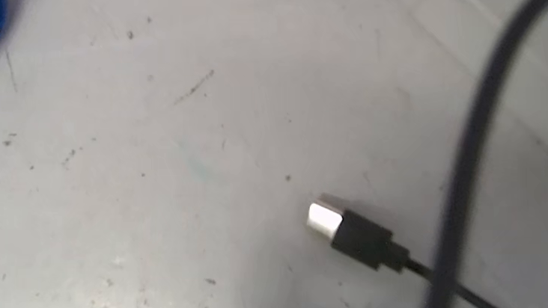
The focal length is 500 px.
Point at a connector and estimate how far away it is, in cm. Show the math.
Position in the image: (357, 238)
Opposite edges: (309, 209), (405, 265)
Apparent span = √((405 − 309)² + (265 − 209)²) = 111 px
Actual span ≈ 2.7 cm
Distance from the camera = focal length × actual span / apparent span = 500 × 2.7 / 111 = 12.2 cm
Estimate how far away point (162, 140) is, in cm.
13.8
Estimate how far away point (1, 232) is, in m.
0.149
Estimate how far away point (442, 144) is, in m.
0.124
